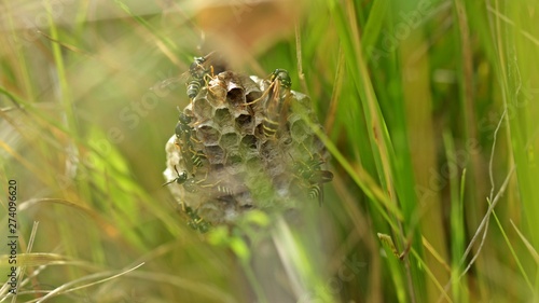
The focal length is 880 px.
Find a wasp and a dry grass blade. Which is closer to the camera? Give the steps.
Wasp: at (197, 73), depth ≈ 26.8 cm
Dry grass blade: at (88, 277), depth ≈ 30.4 cm
Compare the depths: 26.8 < 30.4
Answer: wasp
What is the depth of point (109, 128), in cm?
34.6
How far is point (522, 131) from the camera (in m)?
0.28
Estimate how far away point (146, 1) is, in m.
0.31
